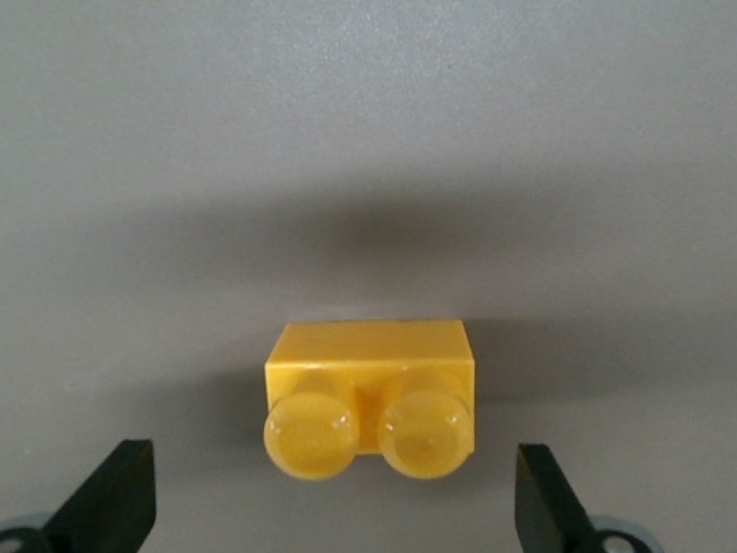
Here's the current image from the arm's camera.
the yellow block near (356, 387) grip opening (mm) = 61
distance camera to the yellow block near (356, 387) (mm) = 185
